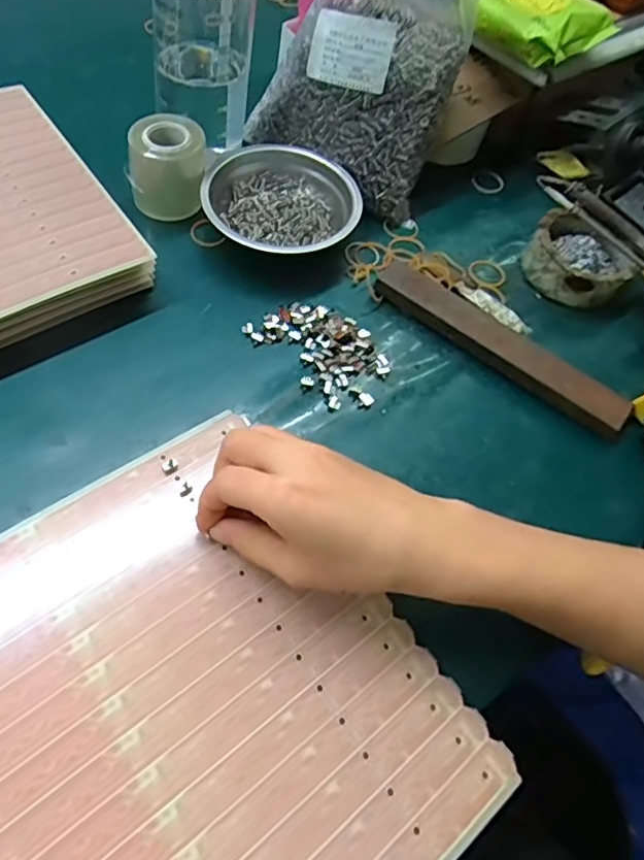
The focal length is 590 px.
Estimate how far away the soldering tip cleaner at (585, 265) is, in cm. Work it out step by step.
Endpoints: (539, 222), (623, 290)
Physical size ≈ 9.0 cm
Apparent size = √((623 - 539)² + (290 - 222)²) = 108 px
Distance = focal length · physical size / apparent size = 590 · 9.0 / 108 = 49.2 cm
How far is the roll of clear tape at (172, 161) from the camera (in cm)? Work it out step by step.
Endpoints: (167, 114), (167, 223)
Physical size ≈ 9.1 cm
Apparent size = 223 - 114 = 109 px
Distance = focal length · physical size / apparent size = 590 · 9.1 / 109 = 49.3 cm
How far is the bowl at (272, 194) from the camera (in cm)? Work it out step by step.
Endpoints: (200, 202), (363, 202)
Physical size ≈ 13.6 cm
Apparent size = 363 - 200 = 163 px
Distance = focal length · physical size / apparent size = 590 · 13.6 / 163 = 49.2 cm
